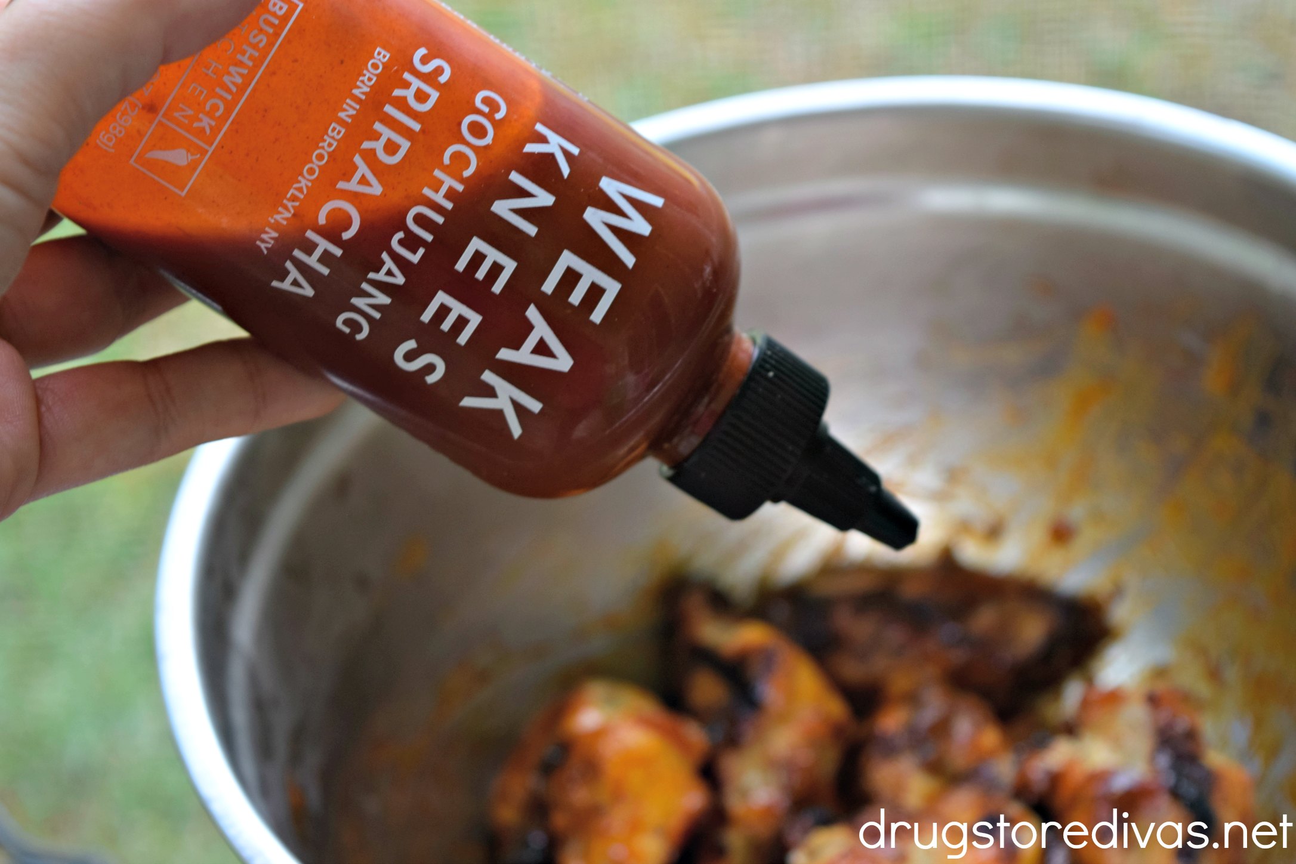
the black nozzle cap z-depth: 280 millimeters
the spot at (484, 309) / the black nozzle cap at (788, 455) distance: 62 millimeters
the spot at (191, 92) z-depth: 243 millimeters
camera range to the spot at (645, 269): 256 millimeters
lens-to-spot at (217, 548) distance: 315 millimeters
the spot at (484, 309) depth estimate: 251 millimeters
the spot at (217, 548) ↔ the spot at (191, 92) distance: 105 millimeters
